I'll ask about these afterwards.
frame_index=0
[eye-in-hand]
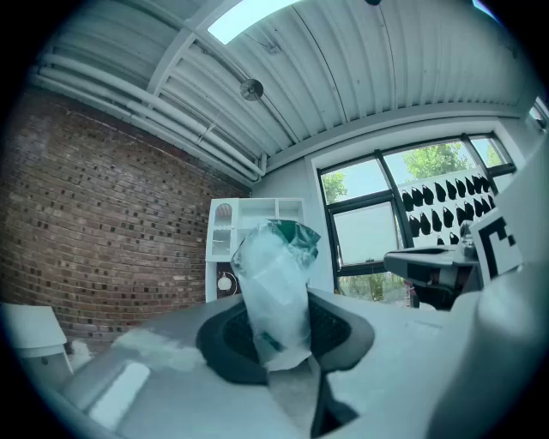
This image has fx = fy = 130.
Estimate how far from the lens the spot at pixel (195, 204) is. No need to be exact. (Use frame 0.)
1.3 metres

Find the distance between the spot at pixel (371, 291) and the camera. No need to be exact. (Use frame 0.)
1.3 metres

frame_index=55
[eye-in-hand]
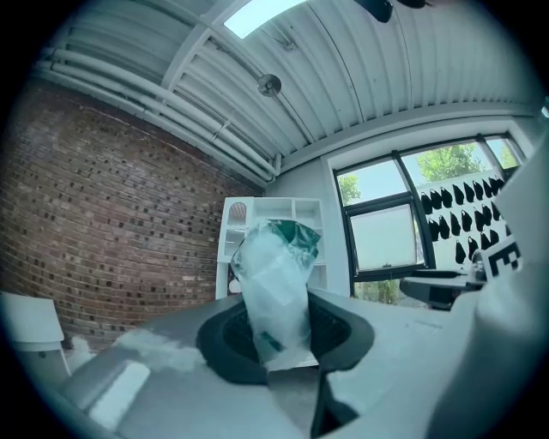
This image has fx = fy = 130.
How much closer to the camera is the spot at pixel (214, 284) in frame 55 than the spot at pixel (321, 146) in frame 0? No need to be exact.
0.3 metres

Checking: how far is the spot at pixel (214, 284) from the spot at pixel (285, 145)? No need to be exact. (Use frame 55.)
2.0 metres

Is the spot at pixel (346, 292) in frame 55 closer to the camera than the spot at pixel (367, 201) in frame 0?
Yes

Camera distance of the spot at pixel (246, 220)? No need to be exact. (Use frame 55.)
1.2 metres

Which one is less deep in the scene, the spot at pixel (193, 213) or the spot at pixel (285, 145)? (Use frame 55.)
The spot at pixel (193, 213)

